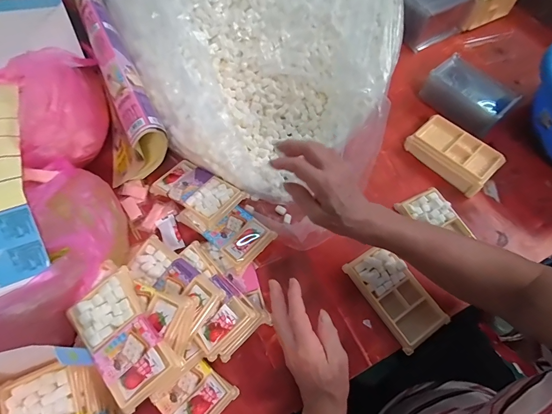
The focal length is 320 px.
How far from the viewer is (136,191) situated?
0.521 meters

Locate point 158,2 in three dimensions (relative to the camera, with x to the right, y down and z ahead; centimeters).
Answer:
(-18.1, -31.7, 50.0)

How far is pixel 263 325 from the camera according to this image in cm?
42.8

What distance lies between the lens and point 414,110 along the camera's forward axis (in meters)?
0.626

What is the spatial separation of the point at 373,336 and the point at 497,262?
179mm

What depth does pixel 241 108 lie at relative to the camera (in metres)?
0.546

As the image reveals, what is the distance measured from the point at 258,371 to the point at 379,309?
180 mm

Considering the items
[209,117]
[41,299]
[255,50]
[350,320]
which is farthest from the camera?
[255,50]

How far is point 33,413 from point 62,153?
311 mm

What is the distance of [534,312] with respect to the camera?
33.2 centimetres

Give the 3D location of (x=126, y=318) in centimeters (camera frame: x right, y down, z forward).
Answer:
(-16.5, 12.4, 36.0)

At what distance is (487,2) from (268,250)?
69.9cm

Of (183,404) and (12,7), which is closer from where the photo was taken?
(183,404)

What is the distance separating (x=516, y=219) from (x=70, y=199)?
65.4 centimetres

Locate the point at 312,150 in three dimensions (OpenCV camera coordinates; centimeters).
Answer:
(4.2, -6.4, 36.2)

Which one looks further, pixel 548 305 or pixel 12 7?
pixel 12 7

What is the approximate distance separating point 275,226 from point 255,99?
237mm

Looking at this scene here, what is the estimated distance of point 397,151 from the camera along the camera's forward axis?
56.6cm

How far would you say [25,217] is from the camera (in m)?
0.385

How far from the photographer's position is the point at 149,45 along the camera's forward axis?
51.3 centimetres

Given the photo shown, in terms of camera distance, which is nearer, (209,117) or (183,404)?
(183,404)

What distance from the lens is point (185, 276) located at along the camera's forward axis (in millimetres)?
407

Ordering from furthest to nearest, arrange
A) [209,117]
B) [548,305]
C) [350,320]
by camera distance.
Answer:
1. [209,117]
2. [350,320]
3. [548,305]
